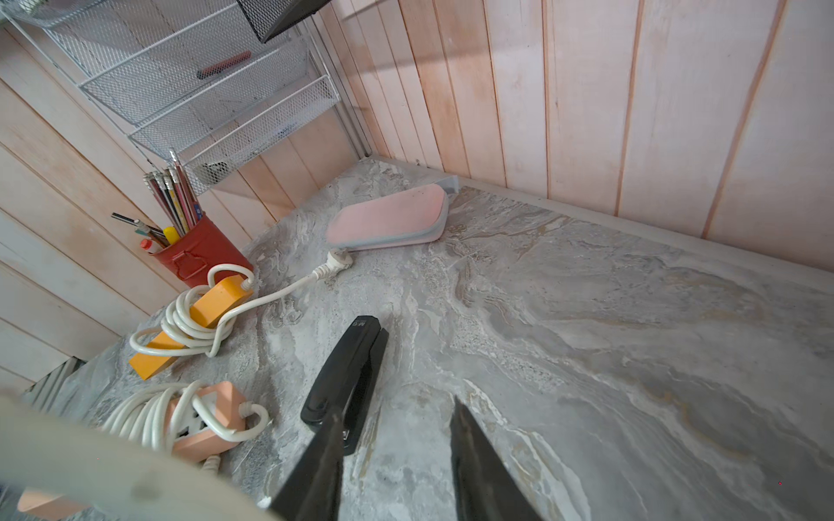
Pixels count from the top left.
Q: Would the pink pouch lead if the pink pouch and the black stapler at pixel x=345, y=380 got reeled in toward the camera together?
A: no
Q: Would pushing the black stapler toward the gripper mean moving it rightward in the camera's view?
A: yes
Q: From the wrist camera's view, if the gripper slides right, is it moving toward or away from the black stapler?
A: away from
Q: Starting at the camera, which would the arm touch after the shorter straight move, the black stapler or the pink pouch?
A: the black stapler
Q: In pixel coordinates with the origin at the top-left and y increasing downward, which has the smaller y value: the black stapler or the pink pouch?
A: the pink pouch
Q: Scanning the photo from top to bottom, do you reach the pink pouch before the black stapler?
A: yes
